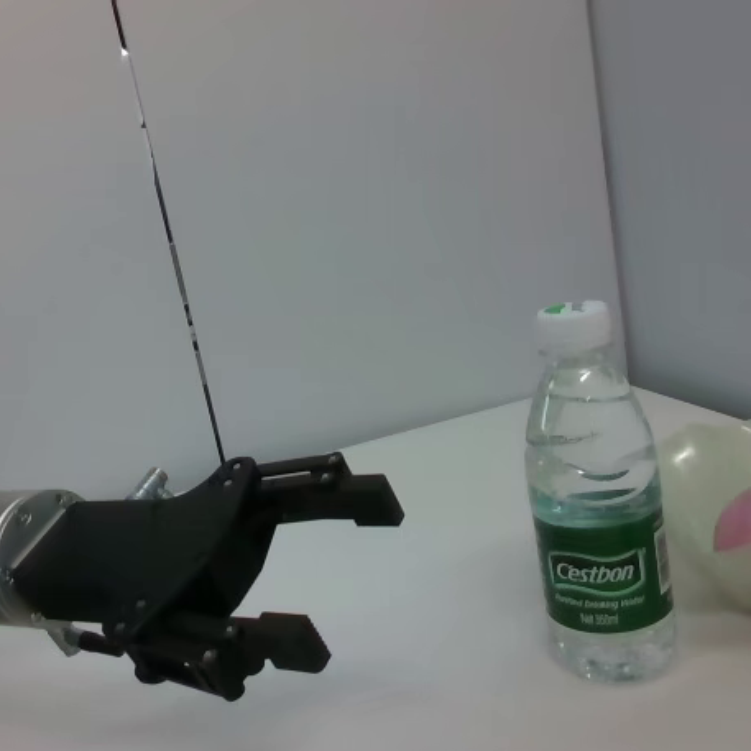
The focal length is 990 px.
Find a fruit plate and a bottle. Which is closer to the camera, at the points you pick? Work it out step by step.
Fruit plate: pixel (743, 459), depth ≈ 61.6 cm
Bottle: pixel (605, 528), depth ≈ 44.8 cm
Compare the depths: 44.8 < 61.6
Closer to the camera: bottle
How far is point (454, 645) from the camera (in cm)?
53.7
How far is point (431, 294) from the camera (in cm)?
91.3
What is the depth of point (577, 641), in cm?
47.2
